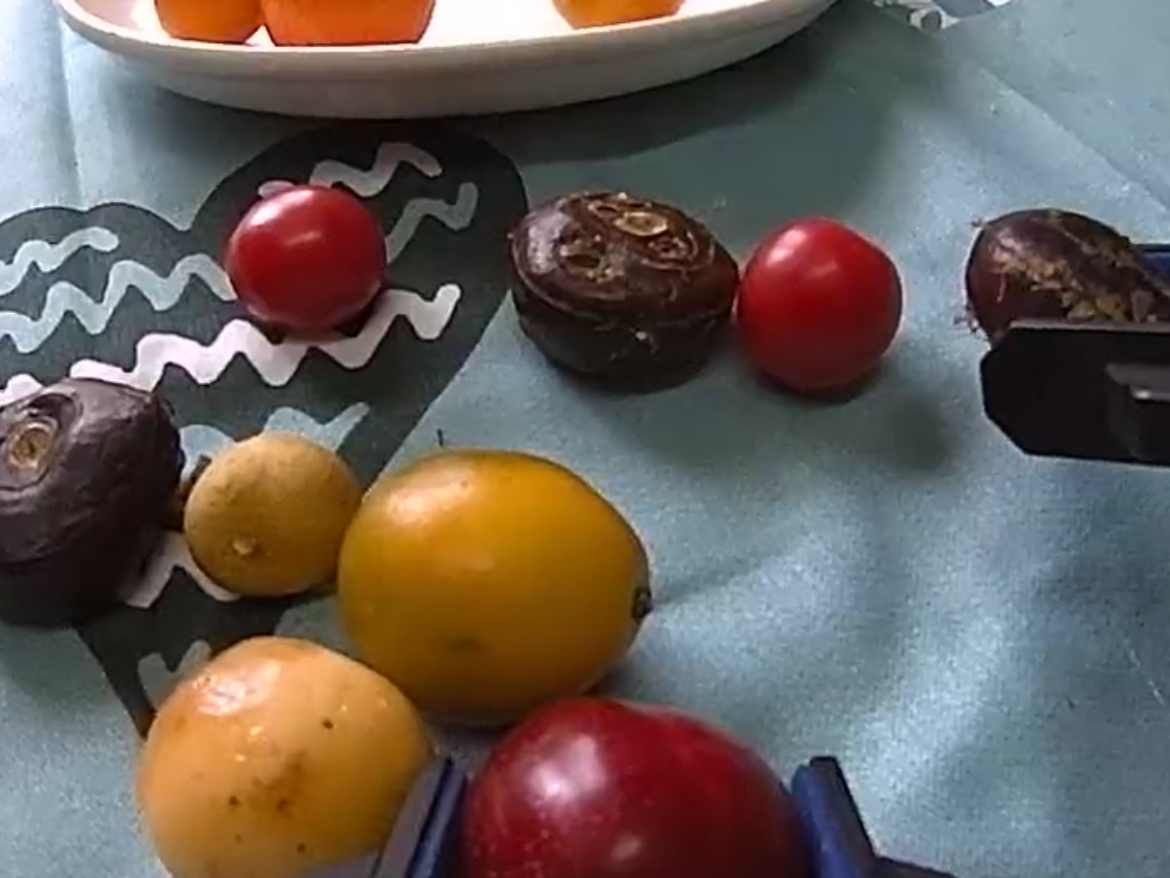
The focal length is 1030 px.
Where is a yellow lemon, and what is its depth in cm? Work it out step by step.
Position in the image: (488, 584)
Edge pixels: (374, 486), (604, 680)
Size in pixels = √((604 − 374)² + (680 − 486)²) = 301 px
True size ≈ 4.0 cm
Depth = focal length × true size / size in pixels = 1030 × 4.0 / 301 = 13.7 cm
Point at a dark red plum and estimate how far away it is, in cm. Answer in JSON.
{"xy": [635, 865], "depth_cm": 9.6}
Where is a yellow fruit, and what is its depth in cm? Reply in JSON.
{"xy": [276, 773], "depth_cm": 10.9}
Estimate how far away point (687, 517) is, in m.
0.173
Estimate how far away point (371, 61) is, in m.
0.196
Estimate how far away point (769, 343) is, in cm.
18.2
